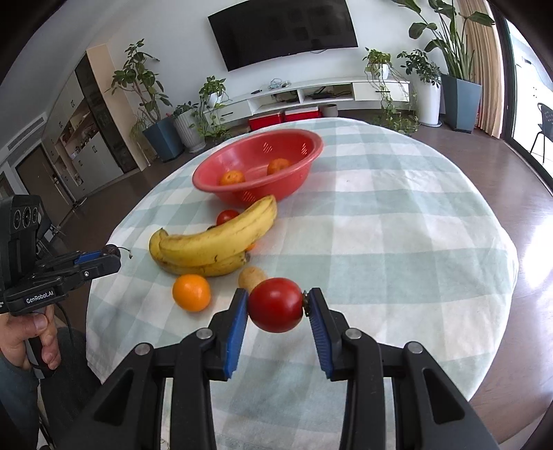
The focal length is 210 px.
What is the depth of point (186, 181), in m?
0.424
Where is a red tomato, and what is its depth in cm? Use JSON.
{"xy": [275, 305], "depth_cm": 10.4}
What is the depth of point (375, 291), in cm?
16.1
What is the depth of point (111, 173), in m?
2.629
